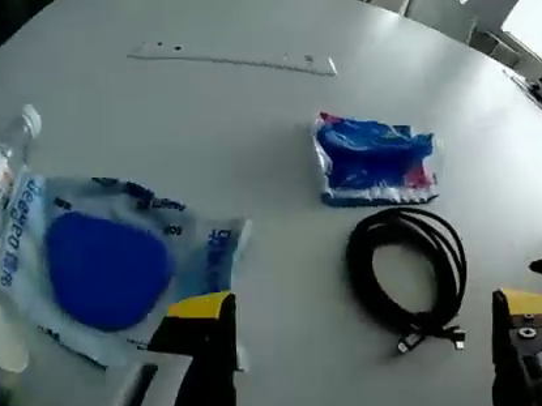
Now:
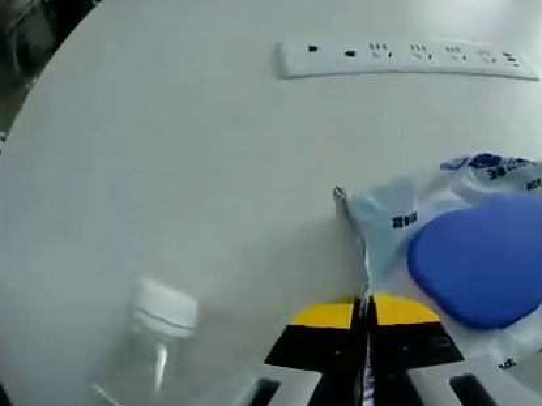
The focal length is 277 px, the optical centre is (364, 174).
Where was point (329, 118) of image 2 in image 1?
[144, 79]
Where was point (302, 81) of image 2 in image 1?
[143, 62]
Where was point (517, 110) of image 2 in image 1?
[281, 88]
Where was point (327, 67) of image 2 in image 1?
[161, 56]
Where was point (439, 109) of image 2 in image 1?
[210, 80]
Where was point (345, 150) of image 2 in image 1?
[140, 93]
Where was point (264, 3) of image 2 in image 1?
[157, 19]
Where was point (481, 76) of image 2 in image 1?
[265, 68]
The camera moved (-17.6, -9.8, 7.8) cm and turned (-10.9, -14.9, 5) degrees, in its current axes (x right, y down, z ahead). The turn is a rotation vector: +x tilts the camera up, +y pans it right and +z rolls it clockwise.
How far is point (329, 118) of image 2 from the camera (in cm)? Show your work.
Same point in image 1: (144, 79)
Lens distortion: too large to triangulate
Estimated depth: about 18.5 cm
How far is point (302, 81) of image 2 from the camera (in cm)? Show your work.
Same point in image 1: (143, 62)
Lens distortion: too large to triangulate
Estimated depth: about 20.1 cm
